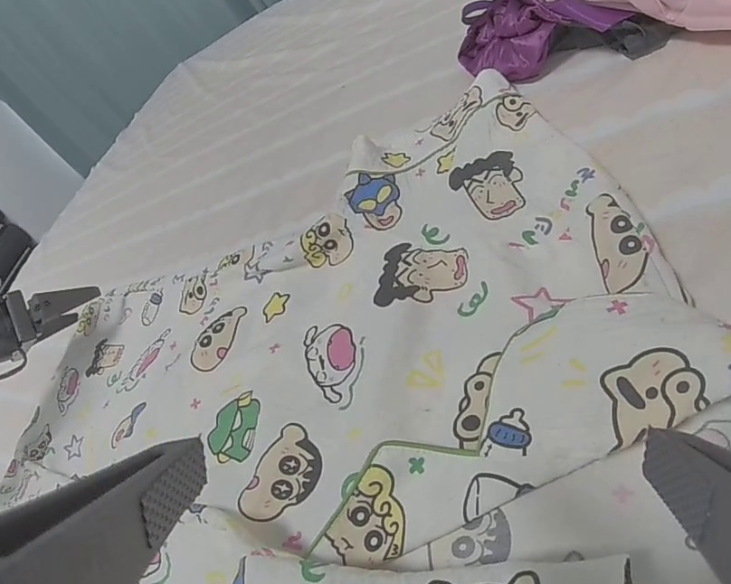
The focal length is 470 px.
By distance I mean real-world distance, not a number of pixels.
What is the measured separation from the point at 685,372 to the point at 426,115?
29.2 cm

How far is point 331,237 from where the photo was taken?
316 millimetres

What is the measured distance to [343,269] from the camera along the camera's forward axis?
308mm

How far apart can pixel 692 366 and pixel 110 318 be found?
516mm

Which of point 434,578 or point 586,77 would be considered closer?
point 434,578

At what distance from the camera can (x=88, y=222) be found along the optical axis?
2.630 ft

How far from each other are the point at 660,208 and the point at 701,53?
139 mm

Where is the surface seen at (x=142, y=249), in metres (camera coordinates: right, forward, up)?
(-0.277, 0.555, 0.047)

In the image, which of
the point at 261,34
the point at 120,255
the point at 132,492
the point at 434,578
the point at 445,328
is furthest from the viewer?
the point at 261,34

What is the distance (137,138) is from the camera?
1.02 m

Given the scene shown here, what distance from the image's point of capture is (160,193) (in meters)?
0.65

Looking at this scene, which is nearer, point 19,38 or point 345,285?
point 345,285

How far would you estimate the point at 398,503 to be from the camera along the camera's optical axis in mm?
198

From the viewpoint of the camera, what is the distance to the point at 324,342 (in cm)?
28.4

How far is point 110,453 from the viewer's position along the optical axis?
0.34 meters

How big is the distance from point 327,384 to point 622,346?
15.8cm

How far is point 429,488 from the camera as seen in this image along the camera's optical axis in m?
0.20

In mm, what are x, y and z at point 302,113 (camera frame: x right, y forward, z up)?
(-77, 523, 207)

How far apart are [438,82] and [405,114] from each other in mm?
45

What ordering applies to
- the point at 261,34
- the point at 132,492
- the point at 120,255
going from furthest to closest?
the point at 261,34
the point at 120,255
the point at 132,492

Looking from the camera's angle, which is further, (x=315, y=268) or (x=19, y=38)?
(x=19, y=38)

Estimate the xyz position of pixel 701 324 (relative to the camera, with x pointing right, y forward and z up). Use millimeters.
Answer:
(124, 150, -16)

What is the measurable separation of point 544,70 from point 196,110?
0.73 meters
